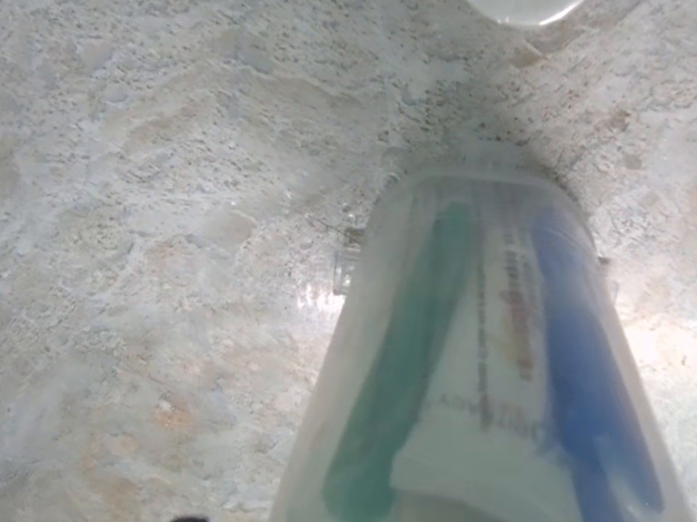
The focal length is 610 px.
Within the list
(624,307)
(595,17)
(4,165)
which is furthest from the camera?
(4,165)

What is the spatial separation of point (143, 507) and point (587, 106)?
0.750ft

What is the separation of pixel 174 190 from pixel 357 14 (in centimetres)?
8.5

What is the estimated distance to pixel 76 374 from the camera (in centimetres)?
25.9

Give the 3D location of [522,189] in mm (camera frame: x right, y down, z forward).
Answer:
(56, -22, 188)

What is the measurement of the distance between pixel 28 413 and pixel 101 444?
0.030 m

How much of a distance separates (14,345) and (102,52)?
0.114m

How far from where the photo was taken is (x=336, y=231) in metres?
0.214

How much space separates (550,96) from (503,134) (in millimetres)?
19

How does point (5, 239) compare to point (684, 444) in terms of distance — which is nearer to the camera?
point (684, 444)

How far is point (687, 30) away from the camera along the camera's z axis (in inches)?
6.47

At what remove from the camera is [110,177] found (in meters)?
0.224

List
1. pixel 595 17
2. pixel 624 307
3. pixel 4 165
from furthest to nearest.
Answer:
pixel 4 165 > pixel 624 307 > pixel 595 17

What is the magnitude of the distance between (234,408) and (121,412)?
45 mm

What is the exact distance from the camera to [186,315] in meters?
0.239

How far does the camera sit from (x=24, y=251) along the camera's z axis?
24.2 centimetres

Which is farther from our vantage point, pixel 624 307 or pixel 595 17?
pixel 624 307

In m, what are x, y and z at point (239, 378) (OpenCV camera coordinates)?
(-0.038, 0.040, 0.245)

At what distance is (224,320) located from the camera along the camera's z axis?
9.33 inches

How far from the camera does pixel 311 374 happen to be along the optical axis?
0.238 m

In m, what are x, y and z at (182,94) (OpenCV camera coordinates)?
(-0.052, -0.052, 0.207)

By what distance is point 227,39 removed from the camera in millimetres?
197

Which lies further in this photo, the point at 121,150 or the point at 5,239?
the point at 5,239
